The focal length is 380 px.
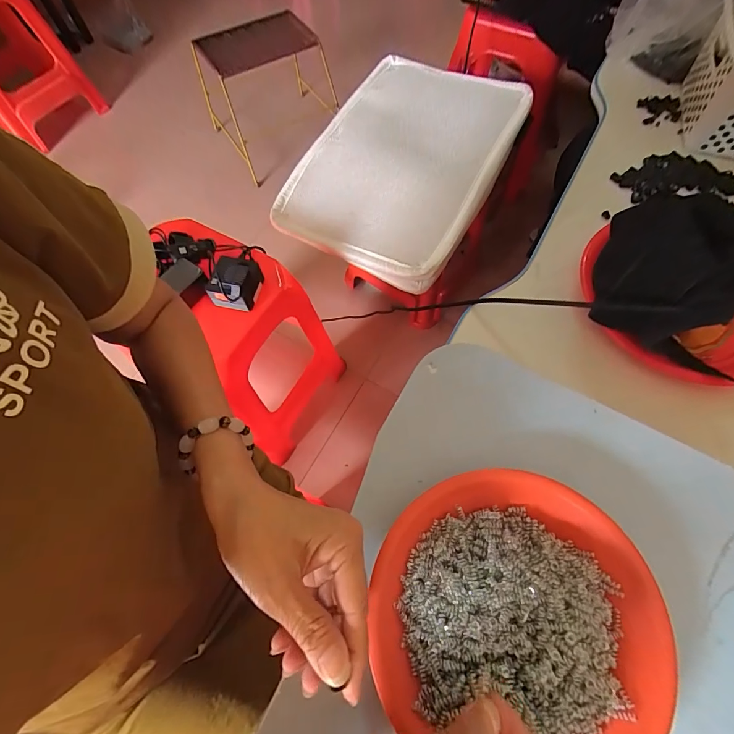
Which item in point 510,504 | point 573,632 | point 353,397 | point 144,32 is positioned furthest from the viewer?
point 144,32

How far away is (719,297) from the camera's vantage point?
33.5cm

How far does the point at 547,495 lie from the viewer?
0.291 metres

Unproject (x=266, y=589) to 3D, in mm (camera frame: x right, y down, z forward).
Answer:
(-55, 121, 209)

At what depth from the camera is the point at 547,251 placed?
485 millimetres

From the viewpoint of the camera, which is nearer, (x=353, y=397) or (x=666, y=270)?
(x=666, y=270)

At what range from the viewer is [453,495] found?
0.292 meters

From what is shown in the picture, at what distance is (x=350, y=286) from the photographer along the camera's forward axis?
1.184m

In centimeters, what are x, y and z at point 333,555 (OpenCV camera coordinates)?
(-2.0, 11.0, 22.4)

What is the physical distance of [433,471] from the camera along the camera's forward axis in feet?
1.049

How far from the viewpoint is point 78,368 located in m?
0.196

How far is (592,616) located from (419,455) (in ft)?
0.506

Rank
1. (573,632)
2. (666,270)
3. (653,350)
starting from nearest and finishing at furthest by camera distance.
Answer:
(573,632) → (666,270) → (653,350)

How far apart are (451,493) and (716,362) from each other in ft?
1.175

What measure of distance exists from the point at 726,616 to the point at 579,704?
0.442ft

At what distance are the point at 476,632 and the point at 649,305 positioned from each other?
0.320 meters

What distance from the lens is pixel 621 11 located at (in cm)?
55.6

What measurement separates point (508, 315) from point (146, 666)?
48.0 centimetres

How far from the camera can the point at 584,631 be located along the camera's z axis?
0.245 m

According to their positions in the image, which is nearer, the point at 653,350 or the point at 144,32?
the point at 653,350

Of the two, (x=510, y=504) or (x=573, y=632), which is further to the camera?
(x=510, y=504)

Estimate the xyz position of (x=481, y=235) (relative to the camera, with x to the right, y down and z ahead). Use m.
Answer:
(0.368, -0.423, 1.233)

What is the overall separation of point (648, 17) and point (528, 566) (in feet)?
2.536
